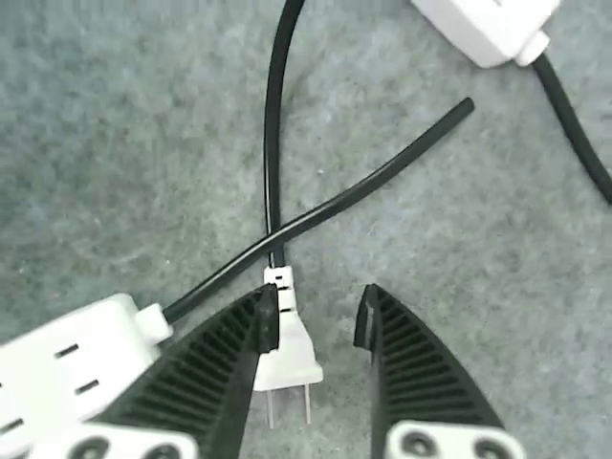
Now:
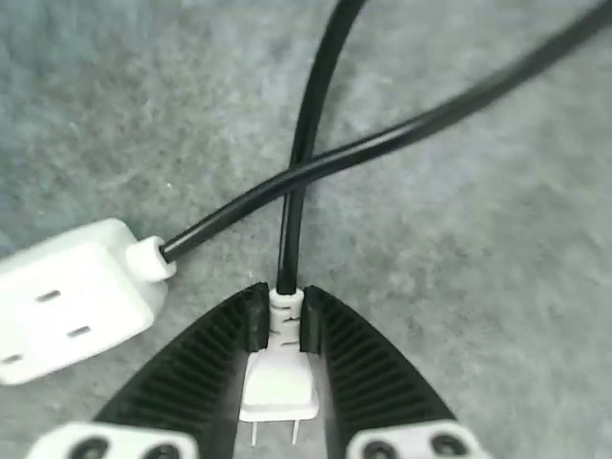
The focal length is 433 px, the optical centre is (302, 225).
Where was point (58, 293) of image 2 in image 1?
[77, 346]
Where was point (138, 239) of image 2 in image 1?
[140, 309]
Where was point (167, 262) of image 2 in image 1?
[168, 323]
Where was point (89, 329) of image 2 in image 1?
[97, 382]
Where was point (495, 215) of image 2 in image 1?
[416, 262]
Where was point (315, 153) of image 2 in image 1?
[278, 226]
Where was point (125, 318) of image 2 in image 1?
[133, 367]
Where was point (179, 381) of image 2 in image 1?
on the gripper
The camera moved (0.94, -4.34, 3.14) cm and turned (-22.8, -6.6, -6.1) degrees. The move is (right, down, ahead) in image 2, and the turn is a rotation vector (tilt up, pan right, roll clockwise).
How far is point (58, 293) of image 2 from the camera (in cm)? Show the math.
In image 1: (77, 346)
Lens distortion: small
Corrected for the turn = (77, 346) rotated by (22.8, 6.6, 6.1) degrees = (139, 149)
Disparity in y = 149 − 293 = -144 px
Pixels from centre = 149 − 225 = -76 px
Depth = (focal length × move down − pixels from centre × move ahead) ÷ disparity = (433 × (-4.34) − (-76) × 3.14) ÷ (-144) = (-1879.22 − (-238.64)) ÷ (-144) = -1640.58 ÷ (-144) = 11.4 cm
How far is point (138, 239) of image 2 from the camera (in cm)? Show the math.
In image 1: (140, 309)
Lens distortion: small
Corrected for the turn = (140, 309) rotated by (22.8, 6.6, 6.1) degrees = (195, 120)
Disparity in y = 120 − 239 = -119 px
Pixels from centre = 120 − 225 = -105 px
Depth = (focal length × move down − pixels from centre × move ahead) ÷ disparity = (433 × (-4.34) − (-105) × 3.14) ÷ (-119) = (-1879.22 − (-329.7)) ÷ (-119) = -1549.52 ÷ (-119) = 13.0 cm
